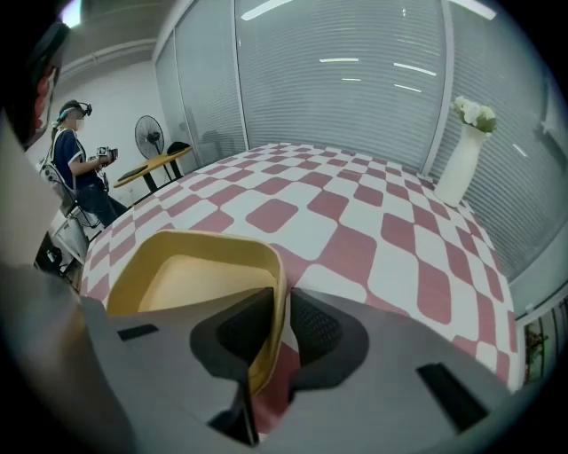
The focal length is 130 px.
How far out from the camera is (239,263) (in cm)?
13.6

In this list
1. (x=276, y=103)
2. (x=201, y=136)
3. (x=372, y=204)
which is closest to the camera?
(x=372, y=204)

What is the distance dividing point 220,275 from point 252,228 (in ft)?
0.30

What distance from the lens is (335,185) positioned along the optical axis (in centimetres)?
30.4

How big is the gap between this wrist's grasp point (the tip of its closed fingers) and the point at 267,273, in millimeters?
27

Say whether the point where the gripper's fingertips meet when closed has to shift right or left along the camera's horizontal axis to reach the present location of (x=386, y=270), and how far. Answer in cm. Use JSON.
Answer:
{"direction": "right", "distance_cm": 13.7}

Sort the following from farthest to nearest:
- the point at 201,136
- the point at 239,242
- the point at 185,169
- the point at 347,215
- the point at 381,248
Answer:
the point at 185,169, the point at 201,136, the point at 347,215, the point at 381,248, the point at 239,242

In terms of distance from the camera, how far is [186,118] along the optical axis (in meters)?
1.13

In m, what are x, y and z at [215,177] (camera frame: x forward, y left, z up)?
(0.375, 0.216, 0.142)

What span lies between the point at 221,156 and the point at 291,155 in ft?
3.36

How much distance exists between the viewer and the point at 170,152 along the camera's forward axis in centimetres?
112.6

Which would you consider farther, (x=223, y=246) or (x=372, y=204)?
(x=372, y=204)

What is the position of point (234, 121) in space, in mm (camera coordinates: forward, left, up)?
(828, 377, 772)

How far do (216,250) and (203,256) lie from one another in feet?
0.07

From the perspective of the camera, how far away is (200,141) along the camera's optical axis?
124.5cm

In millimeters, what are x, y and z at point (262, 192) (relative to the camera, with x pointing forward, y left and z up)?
(289, 50, 68)

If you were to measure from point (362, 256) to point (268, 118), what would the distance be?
0.89m

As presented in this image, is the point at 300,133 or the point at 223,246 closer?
the point at 223,246

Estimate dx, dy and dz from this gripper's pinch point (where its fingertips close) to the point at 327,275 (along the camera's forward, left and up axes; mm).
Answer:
(39, -57, -7)

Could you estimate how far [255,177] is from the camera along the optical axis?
0.35 m

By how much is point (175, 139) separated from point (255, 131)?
6.508 ft

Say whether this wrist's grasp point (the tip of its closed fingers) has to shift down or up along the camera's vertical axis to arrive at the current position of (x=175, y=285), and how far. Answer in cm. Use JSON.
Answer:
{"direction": "down", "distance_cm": 2.2}

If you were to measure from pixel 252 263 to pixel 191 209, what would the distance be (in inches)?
8.68

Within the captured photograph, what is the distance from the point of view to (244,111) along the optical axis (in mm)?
737

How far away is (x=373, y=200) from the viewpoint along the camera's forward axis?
10.00 inches

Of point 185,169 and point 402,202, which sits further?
point 185,169

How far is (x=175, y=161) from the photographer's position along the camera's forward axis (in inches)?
46.93
